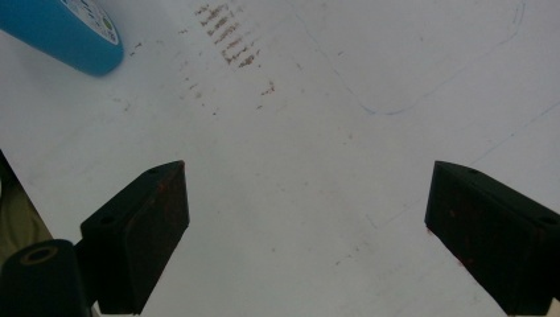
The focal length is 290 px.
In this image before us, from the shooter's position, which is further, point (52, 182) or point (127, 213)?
point (52, 182)

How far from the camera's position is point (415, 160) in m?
0.251

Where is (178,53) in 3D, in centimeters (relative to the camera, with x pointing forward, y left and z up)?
(26.3, 9.2, 9.8)

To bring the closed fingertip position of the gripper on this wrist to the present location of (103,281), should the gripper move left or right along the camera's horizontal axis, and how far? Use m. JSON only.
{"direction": "left", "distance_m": 0.047}

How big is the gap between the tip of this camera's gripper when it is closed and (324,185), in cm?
14.5

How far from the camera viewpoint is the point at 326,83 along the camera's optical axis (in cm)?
25.7

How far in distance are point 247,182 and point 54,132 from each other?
0.609 ft

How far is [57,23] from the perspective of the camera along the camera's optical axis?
0.197m

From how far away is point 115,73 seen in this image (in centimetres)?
26.4

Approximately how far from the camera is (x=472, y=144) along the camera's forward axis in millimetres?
251

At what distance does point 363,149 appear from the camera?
253 mm

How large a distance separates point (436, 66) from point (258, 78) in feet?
0.525

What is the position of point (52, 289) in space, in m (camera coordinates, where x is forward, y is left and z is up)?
(0.049, 0.039, -0.022)

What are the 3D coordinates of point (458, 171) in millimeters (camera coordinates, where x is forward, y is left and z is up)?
(82, -52, -3)

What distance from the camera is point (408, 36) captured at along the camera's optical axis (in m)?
0.257

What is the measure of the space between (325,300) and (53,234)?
0.252 metres

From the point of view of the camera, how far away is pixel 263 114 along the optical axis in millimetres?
257

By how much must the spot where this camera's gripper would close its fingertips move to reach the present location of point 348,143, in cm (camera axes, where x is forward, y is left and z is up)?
(14.2, -5.2, 2.2)

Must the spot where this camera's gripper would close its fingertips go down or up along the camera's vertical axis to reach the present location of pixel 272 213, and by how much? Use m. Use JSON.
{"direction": "down", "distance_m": 0.039}

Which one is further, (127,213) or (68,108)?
(68,108)

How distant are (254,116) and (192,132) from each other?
0.190 ft

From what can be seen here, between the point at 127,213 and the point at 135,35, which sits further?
the point at 135,35

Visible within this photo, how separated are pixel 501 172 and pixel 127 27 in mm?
363

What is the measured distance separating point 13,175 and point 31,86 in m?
0.084

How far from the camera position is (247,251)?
252 millimetres
